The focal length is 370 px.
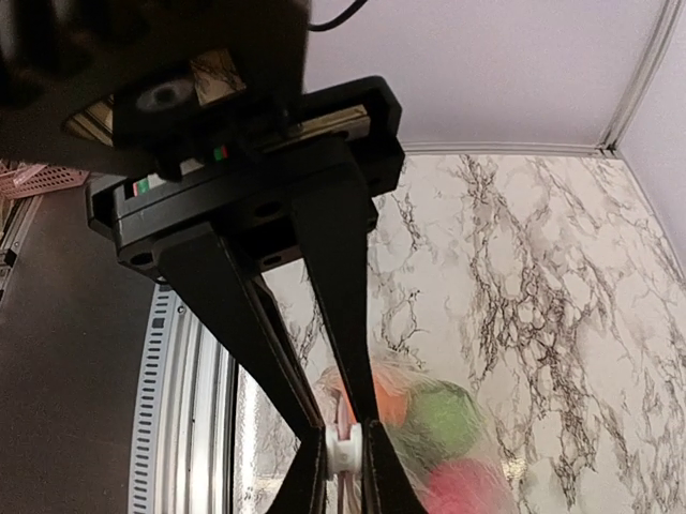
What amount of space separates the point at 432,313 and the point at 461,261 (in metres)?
0.087

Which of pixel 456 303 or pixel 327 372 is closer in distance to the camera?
pixel 327 372

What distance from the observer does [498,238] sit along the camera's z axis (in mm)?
494

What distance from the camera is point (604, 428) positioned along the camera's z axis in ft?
1.102

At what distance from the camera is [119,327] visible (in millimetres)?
456

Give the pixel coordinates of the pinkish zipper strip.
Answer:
(341, 411)

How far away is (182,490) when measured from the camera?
0.341 meters

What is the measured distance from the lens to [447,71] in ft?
1.719

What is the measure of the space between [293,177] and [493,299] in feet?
1.379

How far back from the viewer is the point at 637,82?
0.485m

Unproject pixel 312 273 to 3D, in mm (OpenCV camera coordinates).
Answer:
(-6, 5, 95)

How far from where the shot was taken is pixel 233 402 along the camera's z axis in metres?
0.399

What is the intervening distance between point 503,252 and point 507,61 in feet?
1.036

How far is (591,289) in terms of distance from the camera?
17.19 inches

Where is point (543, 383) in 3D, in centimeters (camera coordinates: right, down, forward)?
(25.3, 15.6, 37.9)

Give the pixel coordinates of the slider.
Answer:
(344, 451)

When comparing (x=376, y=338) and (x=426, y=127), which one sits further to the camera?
(x=426, y=127)

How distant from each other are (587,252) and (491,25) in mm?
374

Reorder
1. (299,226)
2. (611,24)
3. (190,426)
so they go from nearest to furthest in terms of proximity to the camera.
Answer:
(299,226) < (190,426) < (611,24)
